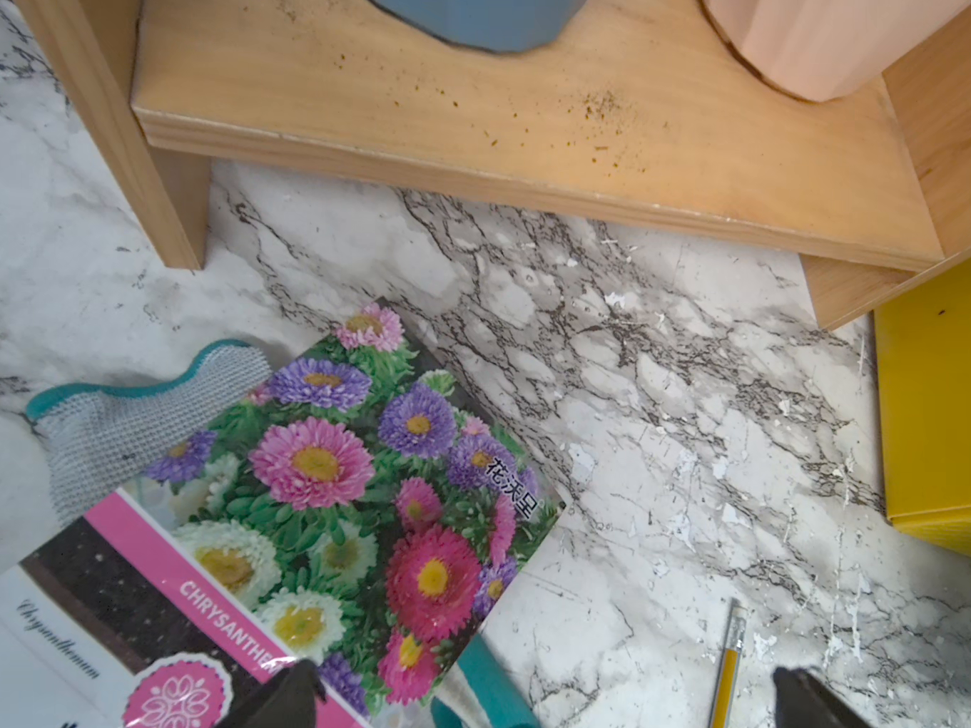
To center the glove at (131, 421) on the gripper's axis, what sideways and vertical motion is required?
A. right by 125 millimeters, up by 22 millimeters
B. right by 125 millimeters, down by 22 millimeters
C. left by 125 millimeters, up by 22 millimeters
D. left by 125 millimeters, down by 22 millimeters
C
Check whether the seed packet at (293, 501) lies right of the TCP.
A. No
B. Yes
A
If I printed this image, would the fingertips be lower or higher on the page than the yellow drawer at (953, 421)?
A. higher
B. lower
B
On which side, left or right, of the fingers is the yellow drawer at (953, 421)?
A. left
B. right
B
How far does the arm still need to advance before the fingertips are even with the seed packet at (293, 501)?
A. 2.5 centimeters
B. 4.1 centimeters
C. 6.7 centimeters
C
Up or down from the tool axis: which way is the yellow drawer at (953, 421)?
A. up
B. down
B
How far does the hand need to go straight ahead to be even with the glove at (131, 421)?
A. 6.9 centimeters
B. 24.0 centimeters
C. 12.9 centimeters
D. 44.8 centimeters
A
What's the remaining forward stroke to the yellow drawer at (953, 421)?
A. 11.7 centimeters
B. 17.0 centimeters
B
